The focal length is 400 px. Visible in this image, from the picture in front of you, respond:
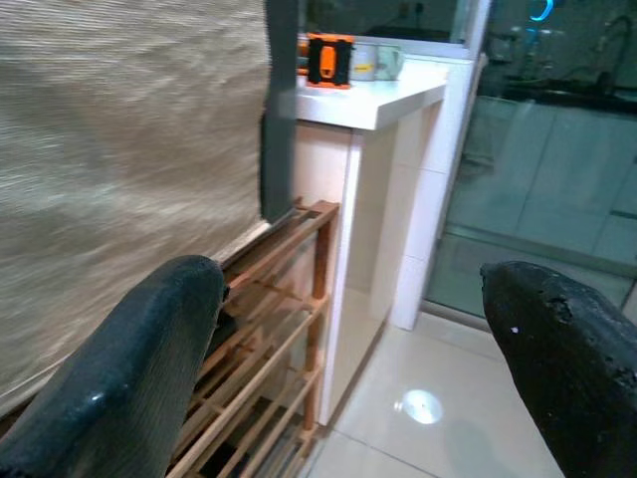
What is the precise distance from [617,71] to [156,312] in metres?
1.28

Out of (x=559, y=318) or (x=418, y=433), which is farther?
(x=418, y=433)

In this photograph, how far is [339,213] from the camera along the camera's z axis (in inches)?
26.78

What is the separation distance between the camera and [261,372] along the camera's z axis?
57.7 cm

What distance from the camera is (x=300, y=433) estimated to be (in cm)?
88.8

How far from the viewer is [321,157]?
65.6 cm

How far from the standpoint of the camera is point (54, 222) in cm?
24.1

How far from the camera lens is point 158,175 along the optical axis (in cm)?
30.6

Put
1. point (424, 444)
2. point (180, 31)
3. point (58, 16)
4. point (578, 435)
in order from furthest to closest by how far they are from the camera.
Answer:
point (424, 444)
point (180, 31)
point (58, 16)
point (578, 435)

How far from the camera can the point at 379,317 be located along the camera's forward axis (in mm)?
1126

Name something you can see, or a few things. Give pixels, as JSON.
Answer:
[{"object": "white counter", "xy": [383, 100]}]

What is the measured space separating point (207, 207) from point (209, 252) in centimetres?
4.5

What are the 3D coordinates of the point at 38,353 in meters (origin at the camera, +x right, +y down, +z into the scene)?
(-0.177, 0.075, 0.254)

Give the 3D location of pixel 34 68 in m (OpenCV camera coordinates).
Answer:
(-0.149, -0.088, 0.211)

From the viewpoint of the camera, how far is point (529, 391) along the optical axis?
82 mm

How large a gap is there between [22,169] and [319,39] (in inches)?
23.26

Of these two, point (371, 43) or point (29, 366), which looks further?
point (371, 43)

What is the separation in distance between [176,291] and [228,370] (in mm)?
559
